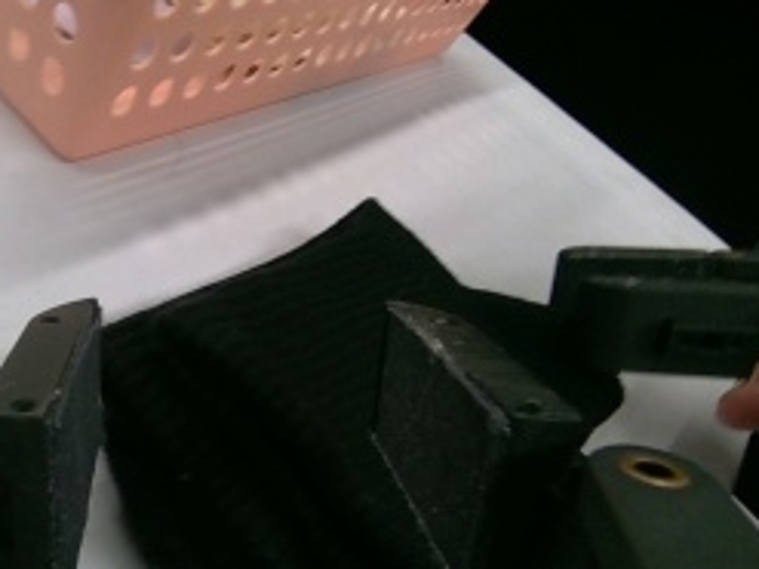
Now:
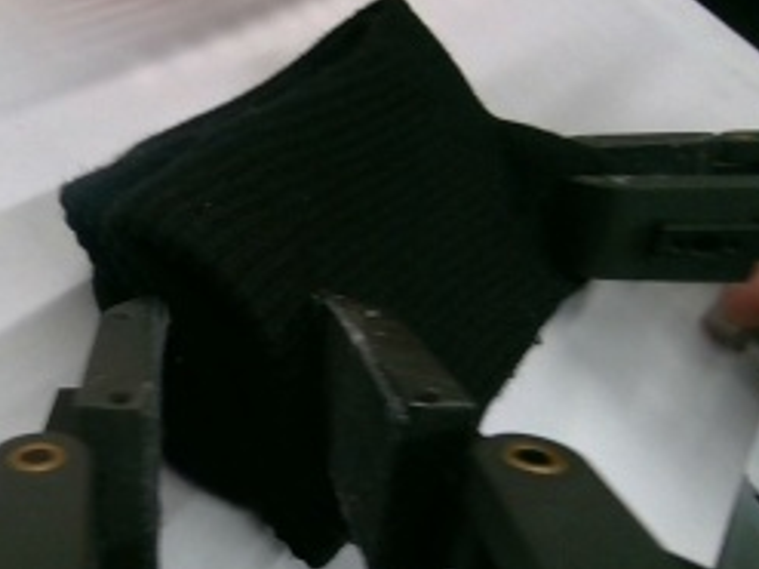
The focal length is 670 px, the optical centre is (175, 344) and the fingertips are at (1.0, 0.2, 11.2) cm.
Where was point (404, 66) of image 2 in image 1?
[386, 243]
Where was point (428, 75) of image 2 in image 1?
[408, 251]
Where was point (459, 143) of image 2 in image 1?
[444, 302]
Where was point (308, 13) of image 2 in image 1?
[296, 187]
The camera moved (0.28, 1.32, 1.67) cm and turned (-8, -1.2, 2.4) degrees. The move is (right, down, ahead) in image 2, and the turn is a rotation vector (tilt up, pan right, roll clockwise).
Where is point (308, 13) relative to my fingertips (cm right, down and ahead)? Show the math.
Same point in image 1: (296, 187)
Lens distortion: small
Without the rotation = (296, 187) rotated by (8, 1.2, -2.4) degrees = (307, 78)
Shift in y = 78 - 13 = 65 px
Pixels from centre = 78 - 344 = -266 px
Depth = (focal length * move down - pixels from centre * move ahead) / shift = (670 * 1.32 - (-266) * 1.67) / 65 = (884.4 - (-444.22)) / 65 = 1328.62 / 65 = 20.4 cm
Right of the camera = (x - centre x) * depth / focal length = (308 - 175) * 20.4 / 670 = 4.0 cm
Down from the camera = (y - centre y) * depth / focal length = (13 - 344) * 20.4 / 670 = -10.1 cm
Offset = (right, down, depth) - fingertips = (4.0, -10.1, 20.4) - (1.0, 0.2, 11.2) = (3.0, -10.3, 9.2) cm
Between the fingers? no
